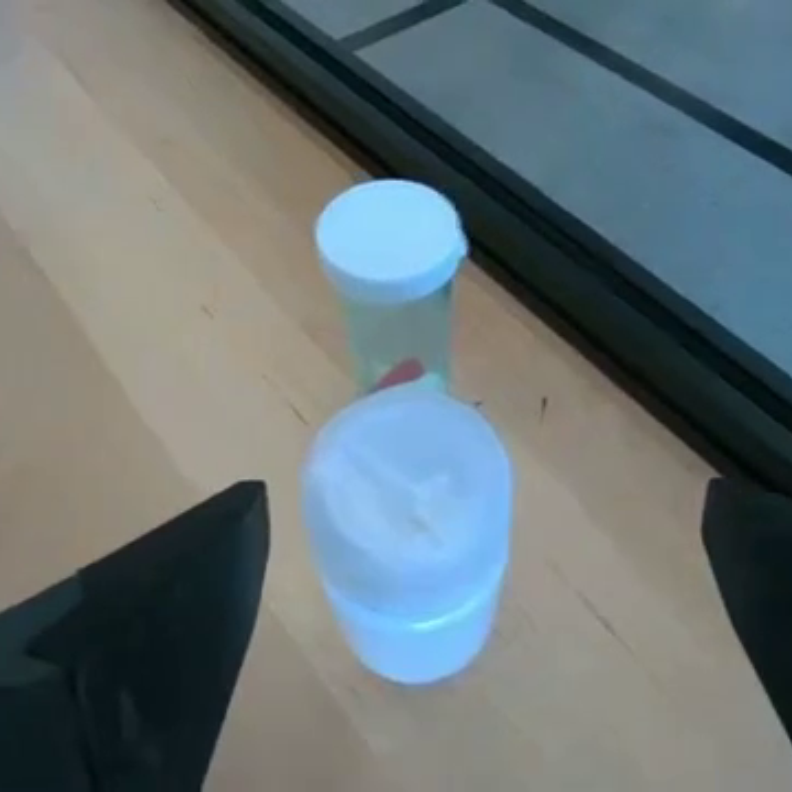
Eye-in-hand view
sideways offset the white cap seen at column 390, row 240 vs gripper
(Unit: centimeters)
Left: 1.9cm
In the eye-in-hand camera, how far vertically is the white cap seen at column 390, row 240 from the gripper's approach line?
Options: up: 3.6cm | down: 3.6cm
up: 3.6cm
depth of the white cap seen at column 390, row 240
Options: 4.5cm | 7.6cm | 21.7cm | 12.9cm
12.9cm
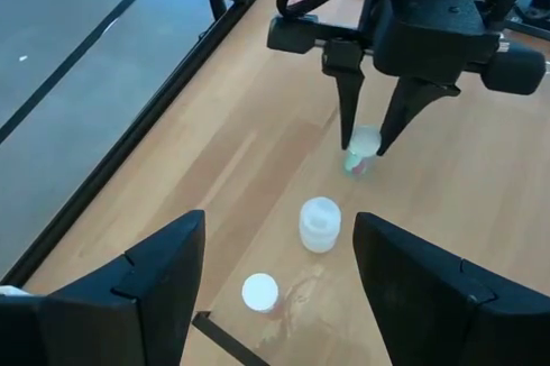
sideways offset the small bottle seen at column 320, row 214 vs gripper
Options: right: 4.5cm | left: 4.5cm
right: 4.5cm
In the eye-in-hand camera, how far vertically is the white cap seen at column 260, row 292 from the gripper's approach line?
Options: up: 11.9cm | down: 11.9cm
down: 11.9cm
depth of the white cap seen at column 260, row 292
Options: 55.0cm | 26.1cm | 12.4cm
26.1cm
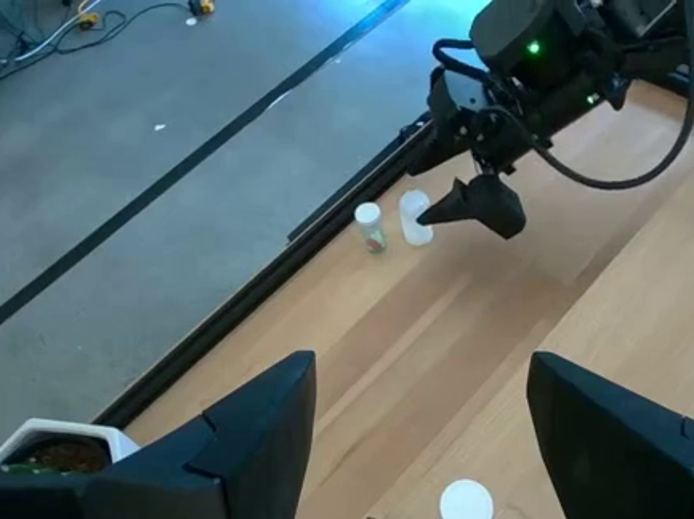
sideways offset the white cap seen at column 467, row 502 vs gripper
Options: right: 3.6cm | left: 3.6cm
right: 3.6cm
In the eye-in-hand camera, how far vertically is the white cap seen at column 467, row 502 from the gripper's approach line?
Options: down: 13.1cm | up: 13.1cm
down: 13.1cm
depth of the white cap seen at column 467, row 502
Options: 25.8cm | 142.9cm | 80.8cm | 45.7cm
25.8cm
